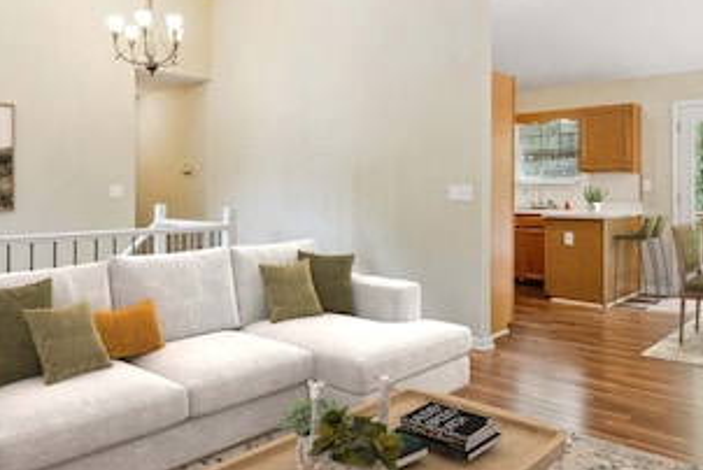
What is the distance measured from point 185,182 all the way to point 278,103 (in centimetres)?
184

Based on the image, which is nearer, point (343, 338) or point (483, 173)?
point (343, 338)

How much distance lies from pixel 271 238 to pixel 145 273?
2927mm

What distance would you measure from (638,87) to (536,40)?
1347mm

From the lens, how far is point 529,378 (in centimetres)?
405

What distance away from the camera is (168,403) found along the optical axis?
260 centimetres

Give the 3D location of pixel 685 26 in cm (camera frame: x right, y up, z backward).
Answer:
(338, 213, -605)

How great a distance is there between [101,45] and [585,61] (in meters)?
5.31

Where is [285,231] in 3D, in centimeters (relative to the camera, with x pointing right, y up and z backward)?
(-66, 6, -605)

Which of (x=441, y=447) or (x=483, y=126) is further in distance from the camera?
(x=483, y=126)

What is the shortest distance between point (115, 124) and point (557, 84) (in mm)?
5296

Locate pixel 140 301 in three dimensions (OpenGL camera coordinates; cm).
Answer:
(-108, -33, -319)

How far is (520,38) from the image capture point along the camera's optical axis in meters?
6.95

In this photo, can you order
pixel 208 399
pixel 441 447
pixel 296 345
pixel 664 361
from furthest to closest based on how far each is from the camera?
pixel 664 361, pixel 296 345, pixel 208 399, pixel 441 447

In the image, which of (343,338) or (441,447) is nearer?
(441,447)

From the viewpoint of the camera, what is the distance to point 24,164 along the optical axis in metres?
5.40

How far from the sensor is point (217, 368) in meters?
2.86

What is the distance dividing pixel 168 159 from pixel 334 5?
10.3ft

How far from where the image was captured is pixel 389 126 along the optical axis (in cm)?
505

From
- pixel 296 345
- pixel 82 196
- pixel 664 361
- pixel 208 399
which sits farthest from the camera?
pixel 82 196

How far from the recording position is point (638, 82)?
706 cm

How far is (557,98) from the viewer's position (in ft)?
25.3

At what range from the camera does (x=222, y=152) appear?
260 inches
